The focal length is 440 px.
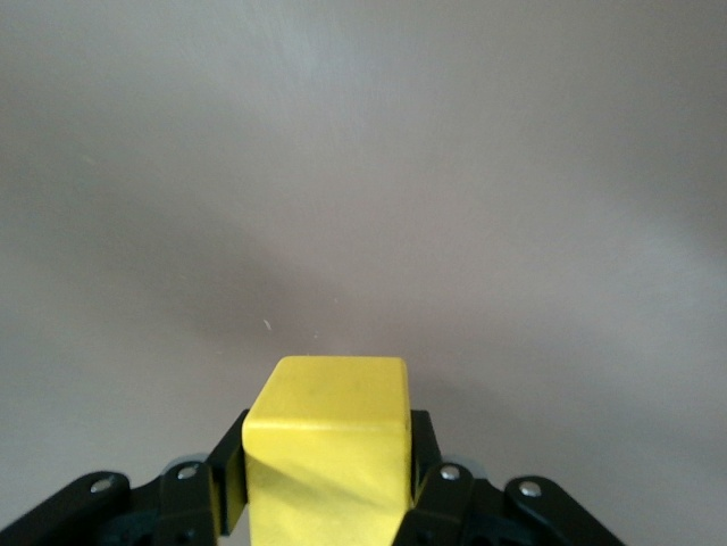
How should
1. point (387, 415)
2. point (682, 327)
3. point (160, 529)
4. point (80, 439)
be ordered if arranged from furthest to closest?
point (80, 439), point (682, 327), point (387, 415), point (160, 529)

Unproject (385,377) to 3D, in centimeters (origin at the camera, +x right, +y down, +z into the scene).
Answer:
(0.7, 3.6, 15.4)

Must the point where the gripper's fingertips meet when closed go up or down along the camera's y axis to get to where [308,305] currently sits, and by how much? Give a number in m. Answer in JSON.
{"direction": "up", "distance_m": 0.041}

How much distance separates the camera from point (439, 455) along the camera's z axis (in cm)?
12.5

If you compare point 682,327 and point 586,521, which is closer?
point 586,521

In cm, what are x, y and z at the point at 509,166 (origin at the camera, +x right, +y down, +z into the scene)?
(7.7, -5.8, 23.7)

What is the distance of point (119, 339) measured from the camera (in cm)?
28.7

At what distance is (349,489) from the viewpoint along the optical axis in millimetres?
129

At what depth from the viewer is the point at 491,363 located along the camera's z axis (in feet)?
0.843

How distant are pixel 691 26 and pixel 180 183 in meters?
0.284

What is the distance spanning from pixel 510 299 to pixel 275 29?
0.654 feet

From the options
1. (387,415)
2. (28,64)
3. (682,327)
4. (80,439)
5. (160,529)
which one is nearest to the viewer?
(160,529)

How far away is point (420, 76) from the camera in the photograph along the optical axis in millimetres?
235

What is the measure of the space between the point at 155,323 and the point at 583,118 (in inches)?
10.97

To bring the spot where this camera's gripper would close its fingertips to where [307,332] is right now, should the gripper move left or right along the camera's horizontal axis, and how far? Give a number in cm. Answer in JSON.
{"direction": "left", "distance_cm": 2.5}

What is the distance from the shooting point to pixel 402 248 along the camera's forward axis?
25.2 cm

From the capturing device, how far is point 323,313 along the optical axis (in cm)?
26.5

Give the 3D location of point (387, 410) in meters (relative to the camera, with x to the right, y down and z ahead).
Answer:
(0.006, 0.041, 0.132)

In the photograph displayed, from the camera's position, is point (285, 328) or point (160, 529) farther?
point (285, 328)

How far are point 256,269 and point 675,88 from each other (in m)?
0.245

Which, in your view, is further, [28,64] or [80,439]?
[80,439]

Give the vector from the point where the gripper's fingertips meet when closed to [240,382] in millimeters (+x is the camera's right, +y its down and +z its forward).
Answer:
(-70, 9, 117)

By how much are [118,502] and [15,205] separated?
261 mm

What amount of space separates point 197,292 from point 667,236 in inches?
10.68

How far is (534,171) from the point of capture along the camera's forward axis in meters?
0.236

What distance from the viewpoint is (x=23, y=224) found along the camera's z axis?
0.922 ft

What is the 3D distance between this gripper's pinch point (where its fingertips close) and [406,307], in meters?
0.108
